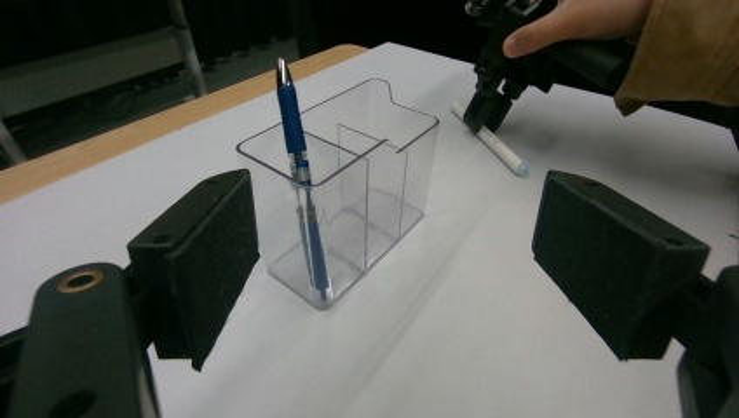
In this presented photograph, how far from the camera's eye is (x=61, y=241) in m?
0.290

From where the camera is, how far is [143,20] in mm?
1887

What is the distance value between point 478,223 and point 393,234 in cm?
8.0

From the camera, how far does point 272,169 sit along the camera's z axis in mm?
189

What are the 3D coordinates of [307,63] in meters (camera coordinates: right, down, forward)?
(-0.103, -0.243, 0.628)

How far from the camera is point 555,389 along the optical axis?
0.209m

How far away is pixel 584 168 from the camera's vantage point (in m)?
0.374

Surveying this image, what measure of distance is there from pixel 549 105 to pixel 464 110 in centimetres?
12.4

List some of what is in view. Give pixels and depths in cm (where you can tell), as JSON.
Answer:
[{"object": "white pen", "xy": [499, 150], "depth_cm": 37.8}, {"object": "clear plastic organizer", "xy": [401, 145]}, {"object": "blue pen", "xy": [293, 119], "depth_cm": 22.0}]

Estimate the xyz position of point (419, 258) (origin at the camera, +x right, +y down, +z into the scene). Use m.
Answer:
(0.037, 0.036, 0.281)

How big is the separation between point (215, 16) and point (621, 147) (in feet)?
8.084

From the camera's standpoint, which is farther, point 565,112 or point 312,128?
point 565,112

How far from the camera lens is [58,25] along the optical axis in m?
1.620

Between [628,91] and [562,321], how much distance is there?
0.659ft

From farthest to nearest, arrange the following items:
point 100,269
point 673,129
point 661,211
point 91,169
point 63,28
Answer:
1. point 63,28
2. point 673,129
3. point 91,169
4. point 661,211
5. point 100,269

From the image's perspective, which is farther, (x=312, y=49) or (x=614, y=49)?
(x=312, y=49)

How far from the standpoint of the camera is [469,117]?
404 millimetres

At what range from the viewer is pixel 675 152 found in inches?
15.62
